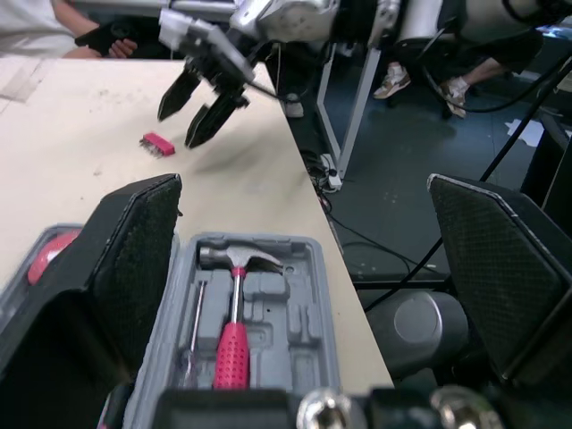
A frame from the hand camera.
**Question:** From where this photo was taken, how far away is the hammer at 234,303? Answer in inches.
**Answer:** 11.1 in

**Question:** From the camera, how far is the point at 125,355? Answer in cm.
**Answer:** 6.6 cm

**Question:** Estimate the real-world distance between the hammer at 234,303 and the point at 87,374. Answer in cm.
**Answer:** 22.5 cm

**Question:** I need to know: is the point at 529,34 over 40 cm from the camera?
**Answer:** No

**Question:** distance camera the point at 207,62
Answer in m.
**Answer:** 0.358 m

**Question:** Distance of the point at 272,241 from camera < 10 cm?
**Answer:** No

